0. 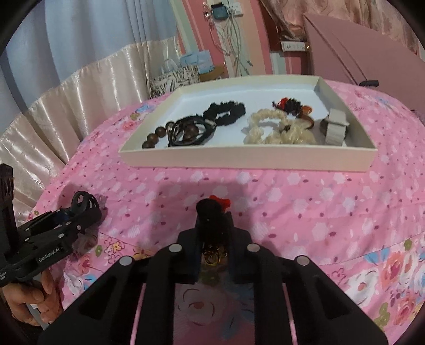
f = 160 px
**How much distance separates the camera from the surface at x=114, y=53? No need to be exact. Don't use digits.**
forty-one centimetres

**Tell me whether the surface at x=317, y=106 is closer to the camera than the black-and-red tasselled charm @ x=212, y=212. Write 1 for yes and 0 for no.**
0

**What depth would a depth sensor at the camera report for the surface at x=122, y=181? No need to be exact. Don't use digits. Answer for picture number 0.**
twenty-one centimetres

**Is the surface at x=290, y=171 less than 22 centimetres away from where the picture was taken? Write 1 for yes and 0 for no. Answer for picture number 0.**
1

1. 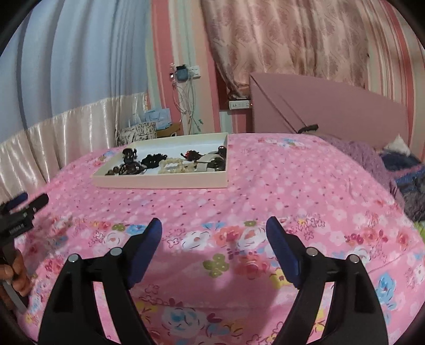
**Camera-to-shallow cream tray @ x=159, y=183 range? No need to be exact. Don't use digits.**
twenty-nine centimetres

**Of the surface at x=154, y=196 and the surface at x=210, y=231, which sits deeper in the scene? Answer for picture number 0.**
the surface at x=154, y=196

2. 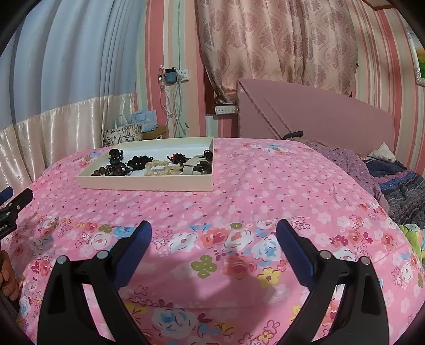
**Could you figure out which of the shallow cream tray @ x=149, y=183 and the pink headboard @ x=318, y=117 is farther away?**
the pink headboard

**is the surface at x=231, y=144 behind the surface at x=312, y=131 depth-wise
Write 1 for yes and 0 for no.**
0

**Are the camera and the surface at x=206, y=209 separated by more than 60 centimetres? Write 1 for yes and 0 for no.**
0

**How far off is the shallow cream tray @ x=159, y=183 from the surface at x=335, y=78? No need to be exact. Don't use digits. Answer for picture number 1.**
one hundred forty-two centimetres

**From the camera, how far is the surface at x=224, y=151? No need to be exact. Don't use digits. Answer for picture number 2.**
forty-five centimetres

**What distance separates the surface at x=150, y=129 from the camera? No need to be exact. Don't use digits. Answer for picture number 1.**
eighty-five centimetres

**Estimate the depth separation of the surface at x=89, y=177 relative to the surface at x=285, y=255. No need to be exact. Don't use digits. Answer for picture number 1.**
thirty-one centimetres

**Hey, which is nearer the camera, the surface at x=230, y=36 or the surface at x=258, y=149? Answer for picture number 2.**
the surface at x=258, y=149

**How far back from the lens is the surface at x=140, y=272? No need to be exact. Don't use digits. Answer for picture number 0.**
six centimetres

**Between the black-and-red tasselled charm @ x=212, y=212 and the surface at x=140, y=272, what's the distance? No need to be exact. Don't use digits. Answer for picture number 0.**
six centimetres

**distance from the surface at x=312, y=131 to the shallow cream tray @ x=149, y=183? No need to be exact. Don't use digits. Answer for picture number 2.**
one hundred sixteen centimetres

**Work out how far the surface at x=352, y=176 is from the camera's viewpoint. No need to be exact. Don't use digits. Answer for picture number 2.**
sixty-two centimetres

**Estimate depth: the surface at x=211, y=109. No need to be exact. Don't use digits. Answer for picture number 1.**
one hundred eleven centimetres

